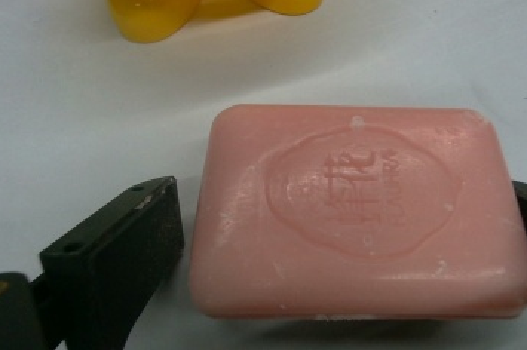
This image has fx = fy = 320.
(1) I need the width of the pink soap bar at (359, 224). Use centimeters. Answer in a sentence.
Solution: Side to side, the width of the pink soap bar at (359, 224) is about 4.6 cm.
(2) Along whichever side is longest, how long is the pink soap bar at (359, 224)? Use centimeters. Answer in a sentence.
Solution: The actual length of the pink soap bar at (359, 224) is close to 6.8 cm.
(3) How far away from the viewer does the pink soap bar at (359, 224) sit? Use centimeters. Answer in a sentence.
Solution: In this image, the depth of the pink soap bar at (359, 224) is roughly 6.4 cm.
